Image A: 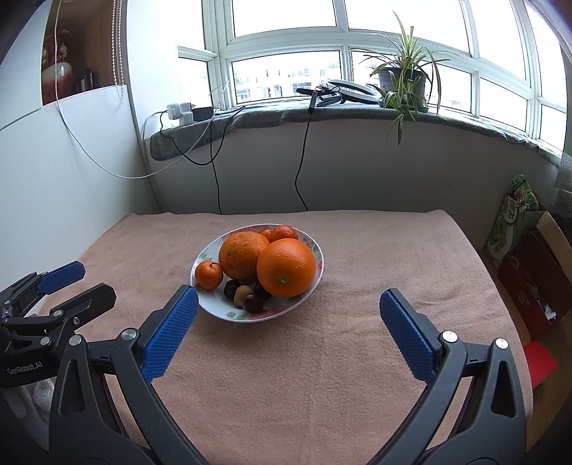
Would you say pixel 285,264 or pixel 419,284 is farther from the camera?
It's pixel 419,284.

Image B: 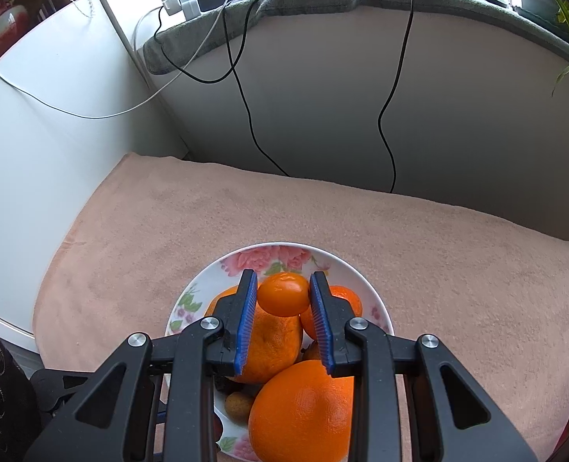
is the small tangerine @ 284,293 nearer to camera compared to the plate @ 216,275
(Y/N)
Y.

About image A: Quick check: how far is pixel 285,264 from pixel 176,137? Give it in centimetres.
51.9cm

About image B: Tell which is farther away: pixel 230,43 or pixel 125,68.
Pixel 125,68 lies farther out.

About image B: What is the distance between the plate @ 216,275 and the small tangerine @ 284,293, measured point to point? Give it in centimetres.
It's about 10.3cm.

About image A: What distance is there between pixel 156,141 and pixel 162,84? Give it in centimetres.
About 27.2cm, straight-line.

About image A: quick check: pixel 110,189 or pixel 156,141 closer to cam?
The nearer one is pixel 110,189.

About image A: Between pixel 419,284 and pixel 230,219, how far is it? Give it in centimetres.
~36.2cm

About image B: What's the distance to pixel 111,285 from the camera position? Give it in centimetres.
Somewhere near 25.7cm.

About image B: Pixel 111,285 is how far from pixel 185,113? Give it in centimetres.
I get 38.3cm.

